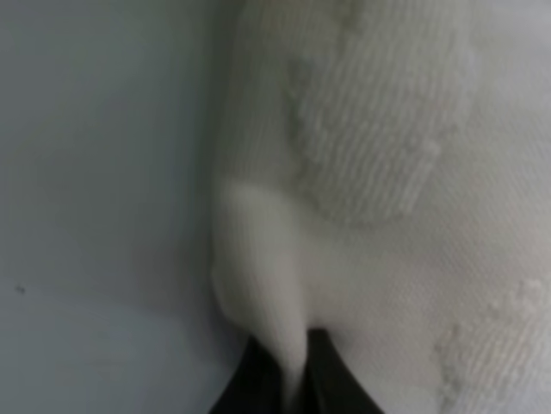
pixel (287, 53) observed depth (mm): 93
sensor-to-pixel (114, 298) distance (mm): 108
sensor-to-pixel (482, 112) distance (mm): 97
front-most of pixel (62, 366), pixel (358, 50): pixel (358, 50)
